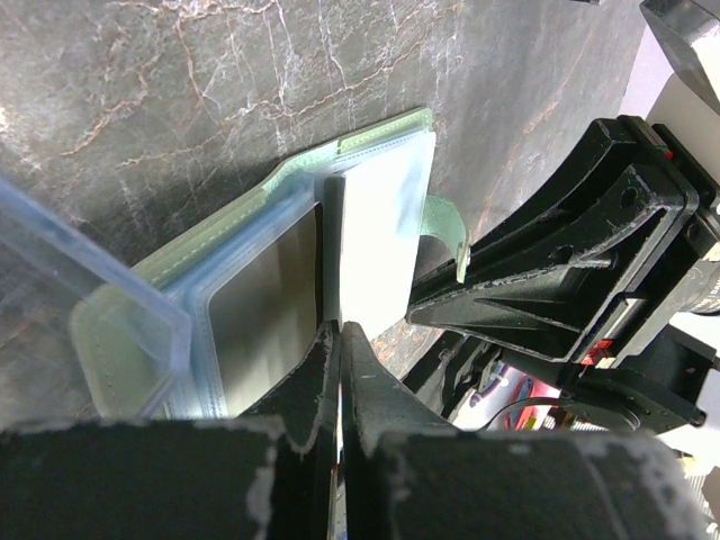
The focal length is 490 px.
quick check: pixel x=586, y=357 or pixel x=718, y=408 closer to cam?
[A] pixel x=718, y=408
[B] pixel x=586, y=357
B
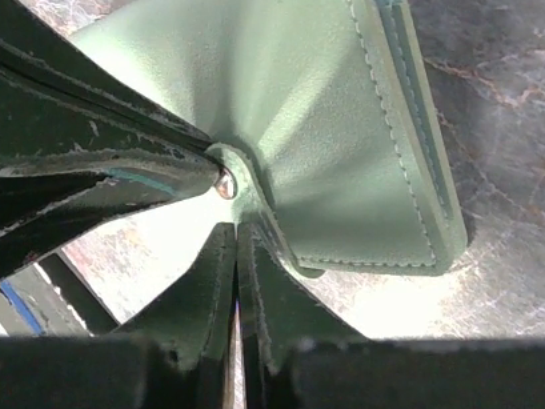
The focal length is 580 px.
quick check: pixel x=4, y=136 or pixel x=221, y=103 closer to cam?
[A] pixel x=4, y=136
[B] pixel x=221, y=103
A
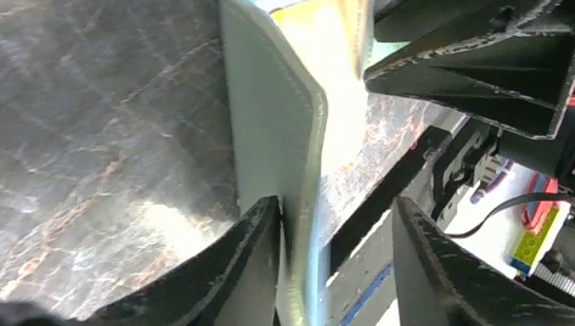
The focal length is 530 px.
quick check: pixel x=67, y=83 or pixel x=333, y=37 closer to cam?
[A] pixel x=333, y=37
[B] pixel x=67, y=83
B
